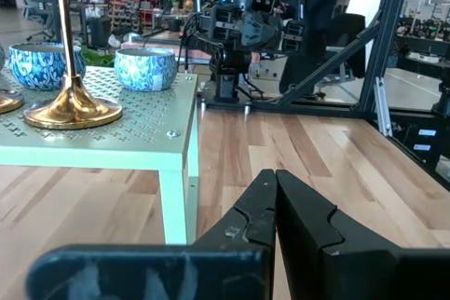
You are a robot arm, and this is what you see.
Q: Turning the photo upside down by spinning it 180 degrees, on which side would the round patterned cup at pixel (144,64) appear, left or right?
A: Right
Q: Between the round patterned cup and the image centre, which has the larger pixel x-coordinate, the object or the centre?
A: The centre
